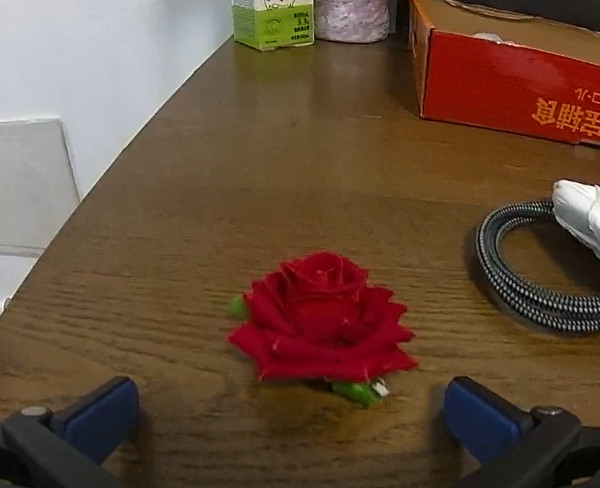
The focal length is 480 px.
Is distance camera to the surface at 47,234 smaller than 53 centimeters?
No

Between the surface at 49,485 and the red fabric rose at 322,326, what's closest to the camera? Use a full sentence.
Looking at the surface at 49,485 and the red fabric rose at 322,326, the camera sits closer to the surface at 49,485.

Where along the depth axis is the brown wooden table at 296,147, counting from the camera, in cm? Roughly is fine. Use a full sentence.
Along the camera's viewing axis, the brown wooden table at 296,147 is 31 centimeters out.

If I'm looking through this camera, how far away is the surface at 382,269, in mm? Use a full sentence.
Looking through the camera, the surface at 382,269 is about 214 millimeters away.

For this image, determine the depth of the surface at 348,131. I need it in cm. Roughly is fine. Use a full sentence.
The distance between the lens and the surface at 348,131 is 33 centimeters.

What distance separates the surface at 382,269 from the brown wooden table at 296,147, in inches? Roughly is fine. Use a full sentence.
The surface at 382,269 and the brown wooden table at 296,147 sit about 5 inches from each other.

